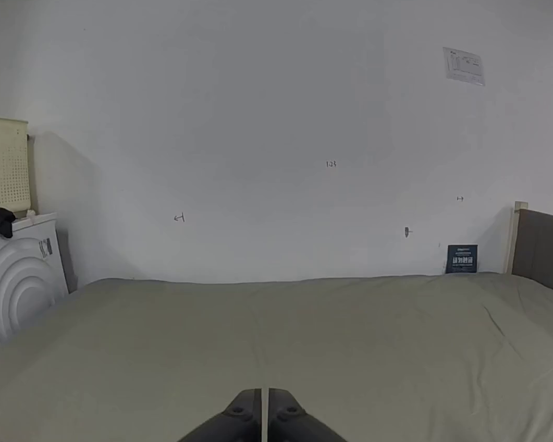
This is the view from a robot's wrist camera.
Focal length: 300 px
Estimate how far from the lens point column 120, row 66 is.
~113.9cm
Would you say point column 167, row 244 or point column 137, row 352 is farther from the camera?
Point column 167, row 244
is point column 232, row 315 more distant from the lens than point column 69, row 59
Nope
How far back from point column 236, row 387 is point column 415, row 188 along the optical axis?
~67.2cm
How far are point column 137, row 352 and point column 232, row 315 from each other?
~30.5cm
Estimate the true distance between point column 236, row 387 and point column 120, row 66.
~138.2cm
